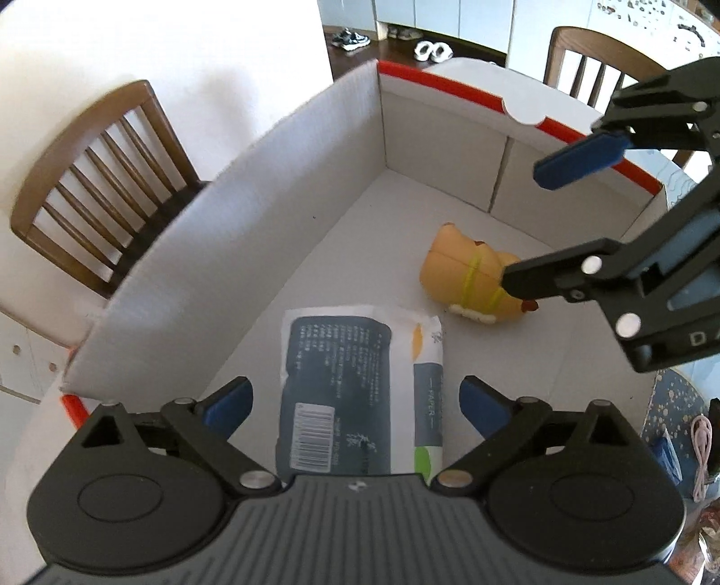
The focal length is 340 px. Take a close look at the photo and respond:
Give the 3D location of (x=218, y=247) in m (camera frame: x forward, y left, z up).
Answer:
(0.165, 0.072, 0.027)

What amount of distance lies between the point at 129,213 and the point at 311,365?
2.761ft

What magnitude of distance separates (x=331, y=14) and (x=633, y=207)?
286.9 centimetres

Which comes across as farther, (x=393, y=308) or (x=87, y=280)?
(x=87, y=280)

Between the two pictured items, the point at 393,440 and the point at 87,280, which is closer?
the point at 393,440

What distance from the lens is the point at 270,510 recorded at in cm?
4.9

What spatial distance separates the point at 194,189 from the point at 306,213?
74.3cm

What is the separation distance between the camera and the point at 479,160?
21.5cm

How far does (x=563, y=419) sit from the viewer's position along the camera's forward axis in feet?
0.261

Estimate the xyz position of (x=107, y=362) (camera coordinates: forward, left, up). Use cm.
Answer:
(12.7, 11.9, -3.0)

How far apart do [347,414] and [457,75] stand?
1.409ft

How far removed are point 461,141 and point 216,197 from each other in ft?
0.546

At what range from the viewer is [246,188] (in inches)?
6.38

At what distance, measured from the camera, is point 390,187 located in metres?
0.272

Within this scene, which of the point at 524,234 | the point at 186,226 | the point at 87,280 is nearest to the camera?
the point at 186,226

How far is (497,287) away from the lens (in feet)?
0.597

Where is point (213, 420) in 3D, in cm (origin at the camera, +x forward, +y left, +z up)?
(10.0, 4.8, -4.0)

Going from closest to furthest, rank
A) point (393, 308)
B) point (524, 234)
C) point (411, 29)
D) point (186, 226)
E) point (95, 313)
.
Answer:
point (186, 226), point (393, 308), point (524, 234), point (95, 313), point (411, 29)

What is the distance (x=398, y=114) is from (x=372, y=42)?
8.237 ft

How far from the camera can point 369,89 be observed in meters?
0.198

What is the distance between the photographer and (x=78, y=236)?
585mm

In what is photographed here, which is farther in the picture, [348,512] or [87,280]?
[87,280]

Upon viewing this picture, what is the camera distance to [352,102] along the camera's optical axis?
192 millimetres
